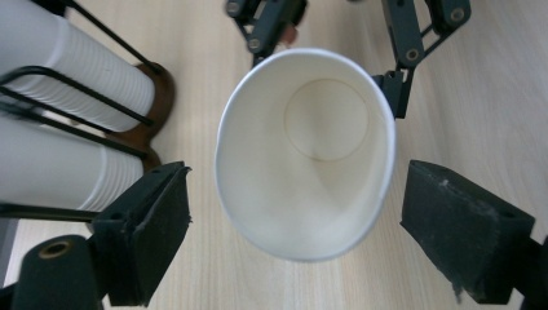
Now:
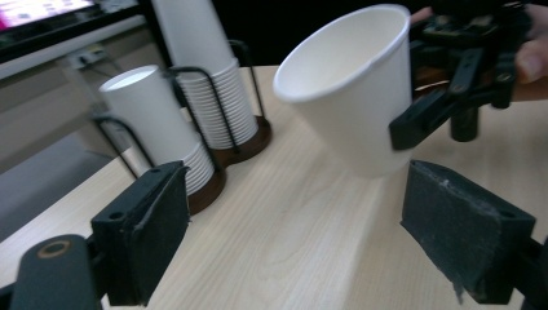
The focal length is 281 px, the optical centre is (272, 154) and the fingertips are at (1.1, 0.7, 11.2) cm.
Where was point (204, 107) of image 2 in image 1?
[76, 104]
